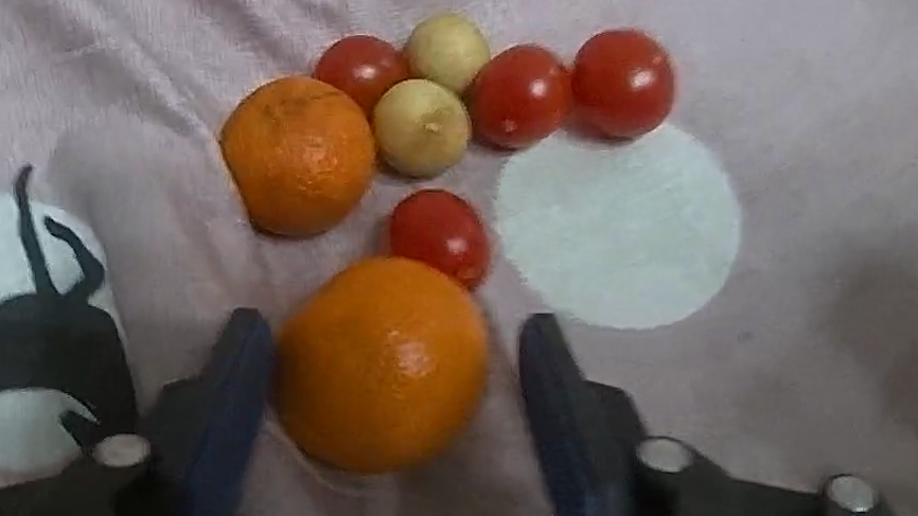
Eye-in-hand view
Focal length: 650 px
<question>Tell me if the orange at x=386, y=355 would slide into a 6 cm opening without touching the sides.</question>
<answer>yes</answer>
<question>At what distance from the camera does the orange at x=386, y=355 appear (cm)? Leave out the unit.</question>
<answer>11.0</answer>
